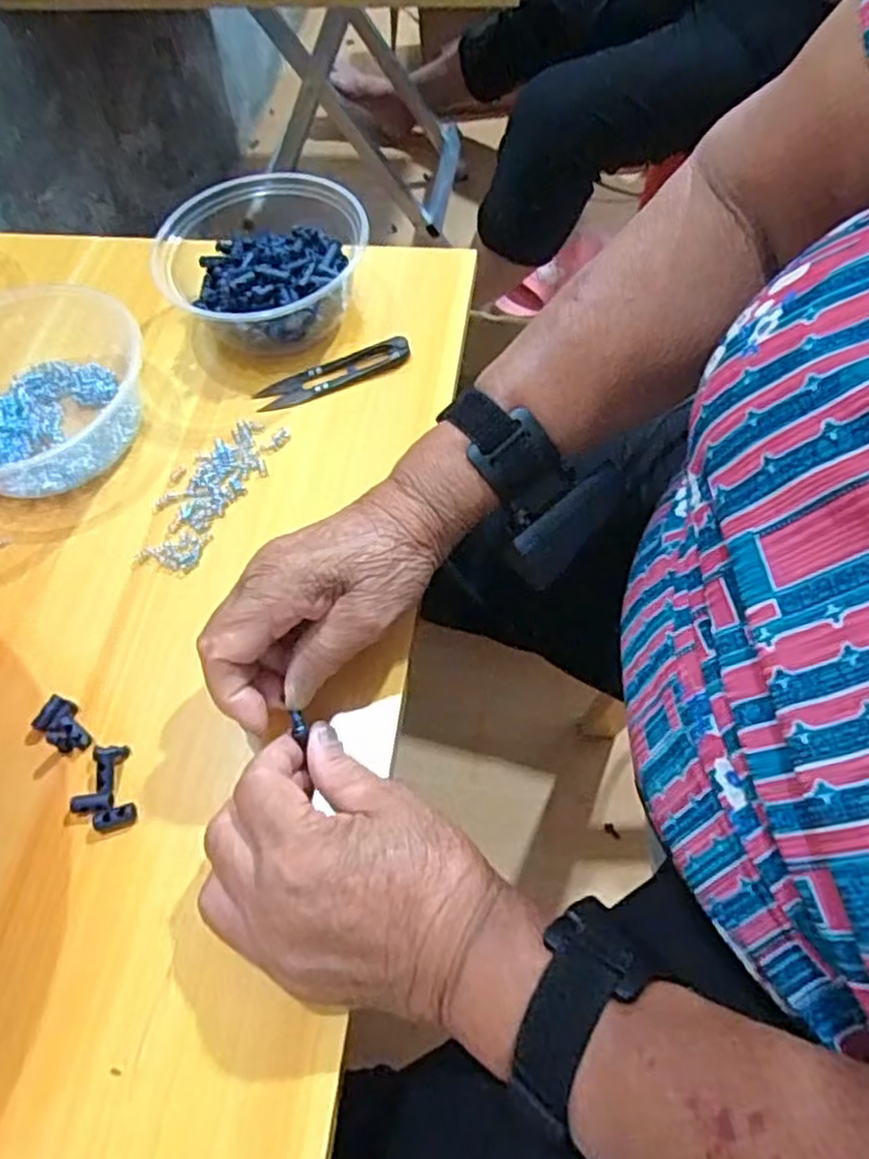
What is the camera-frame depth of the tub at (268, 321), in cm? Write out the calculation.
Edges: (152, 244), (367, 244)
Actual size across the line of sight ≈ 14.1 cm
Size in pixels = 367 - 152 = 215 px
Focal length ≈ 740 px
Depth = focal length * actual size / size in pixels = 740 * 14.1 / 215 = 48.5 cm
